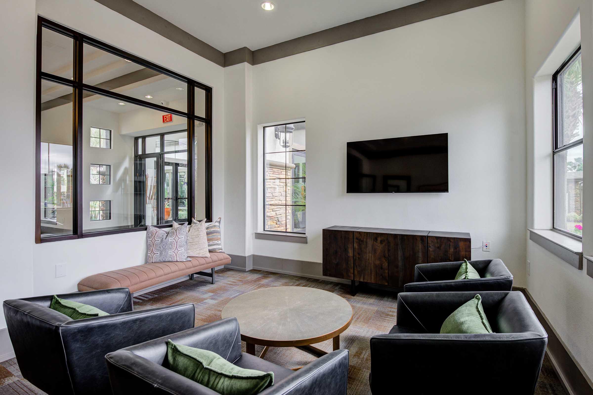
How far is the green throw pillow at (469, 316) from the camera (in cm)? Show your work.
Opposite edges: (439, 332), (492, 332)
True span ≈ 25.2 cm
Span in pixels = 492 − 439 = 53 px
Focal length ≈ 310 px
Depth = focal length × true span ÷ span in pixels = 310 × 25.2 ÷ 53 = 147.4 cm
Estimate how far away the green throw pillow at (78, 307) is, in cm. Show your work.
Opposite edges: (52, 298), (108, 315)
True span ≈ 30.2 cm
Span in pixels = √((108 − 52)² + (315 − 298)²) = 59 px
Depth = focal length × true span ÷ span in pixels = 310 × 30.2 ÷ 59 = 158.7 cm
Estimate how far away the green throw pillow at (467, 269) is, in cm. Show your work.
Opposite edges: (454, 277), (480, 277)
True span ≈ 17.7 cm
Span in pixels = 480 − 454 = 26 px
Depth = focal length × true span ÷ span in pixels = 310 × 17.7 ÷ 26 = 211.0 cm
